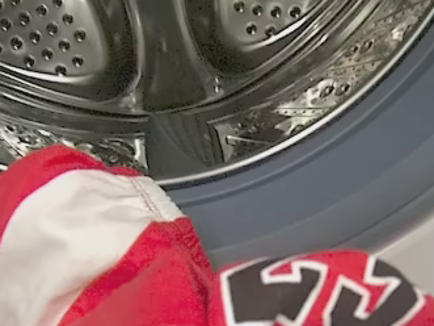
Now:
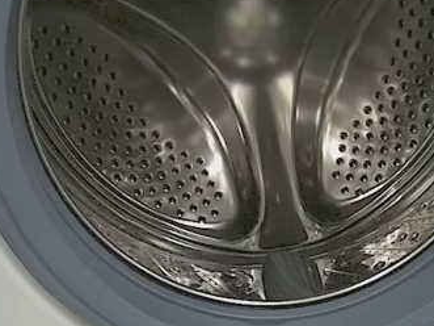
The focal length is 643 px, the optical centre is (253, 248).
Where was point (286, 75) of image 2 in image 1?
out of view
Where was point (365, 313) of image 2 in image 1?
[281, 194]
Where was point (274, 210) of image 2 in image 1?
[159, 59]
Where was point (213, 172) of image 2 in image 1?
[69, 3]
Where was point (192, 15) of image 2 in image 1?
out of view
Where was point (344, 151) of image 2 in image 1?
out of view
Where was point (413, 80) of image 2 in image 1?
out of view
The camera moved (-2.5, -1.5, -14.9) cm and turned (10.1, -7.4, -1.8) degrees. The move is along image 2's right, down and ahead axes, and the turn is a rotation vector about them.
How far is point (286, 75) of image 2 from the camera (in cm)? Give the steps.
Same point in image 1: out of view, so can't triangulate
Estimated depth: about 57.4 cm
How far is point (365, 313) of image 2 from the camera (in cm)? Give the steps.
Same point in image 1: (281, 194)
Lens distortion: small
Without the rotation = (281, 194) rotated by (-10.1, 7.4, 1.8) degrees = (365, 310)
Disparity in y = 310 - 313 = -3 px, too small to triangulate
Estimated depth: about 38.4 cm
